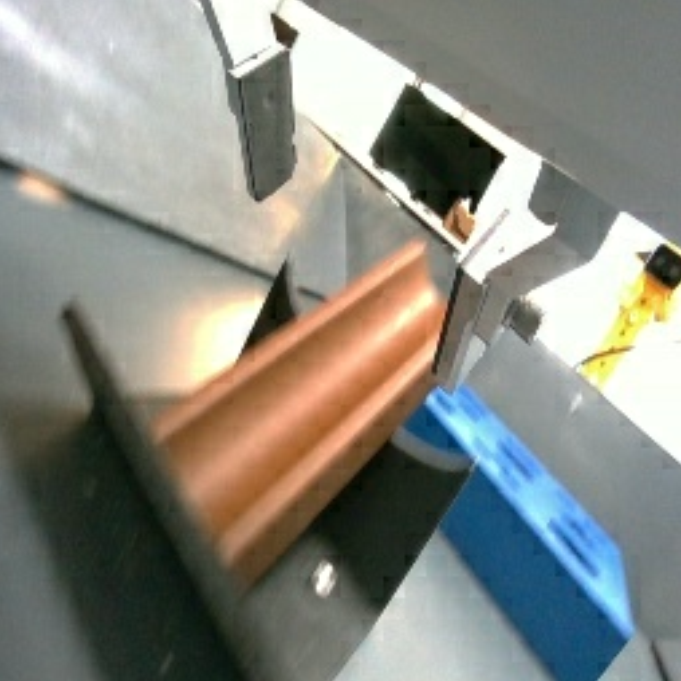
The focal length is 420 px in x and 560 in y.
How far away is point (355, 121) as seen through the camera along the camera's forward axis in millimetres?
2166

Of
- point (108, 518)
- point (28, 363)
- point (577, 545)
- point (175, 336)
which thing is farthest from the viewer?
point (577, 545)

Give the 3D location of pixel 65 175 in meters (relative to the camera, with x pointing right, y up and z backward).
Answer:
(-0.190, 0.086, -0.283)

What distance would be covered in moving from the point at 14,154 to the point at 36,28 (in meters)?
0.074

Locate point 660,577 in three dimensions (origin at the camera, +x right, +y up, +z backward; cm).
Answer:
(36.3, -20.2, -47.7)

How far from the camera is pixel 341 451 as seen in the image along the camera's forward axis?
147 mm

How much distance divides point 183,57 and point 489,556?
42.3cm

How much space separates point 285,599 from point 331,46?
241.9 cm

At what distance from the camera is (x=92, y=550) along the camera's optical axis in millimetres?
129

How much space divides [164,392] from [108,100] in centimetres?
21.6

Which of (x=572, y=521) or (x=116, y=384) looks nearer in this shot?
(x=116, y=384)

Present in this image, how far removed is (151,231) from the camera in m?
0.348

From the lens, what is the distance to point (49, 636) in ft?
0.349

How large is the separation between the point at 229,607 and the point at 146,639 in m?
0.041

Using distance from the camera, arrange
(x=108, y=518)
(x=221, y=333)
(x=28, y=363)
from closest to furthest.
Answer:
(x=108, y=518), (x=28, y=363), (x=221, y=333)

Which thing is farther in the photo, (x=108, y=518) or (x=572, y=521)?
(x=572, y=521)

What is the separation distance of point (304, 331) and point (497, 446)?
0.277 metres

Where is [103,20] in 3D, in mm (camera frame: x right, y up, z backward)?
(-187, 190, -324)

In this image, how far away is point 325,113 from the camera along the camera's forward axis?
2.244 meters

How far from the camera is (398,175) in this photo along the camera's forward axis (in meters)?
2.070

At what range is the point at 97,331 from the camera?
0.682 feet

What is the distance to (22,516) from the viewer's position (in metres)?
0.122

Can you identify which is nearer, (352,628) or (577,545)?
(352,628)
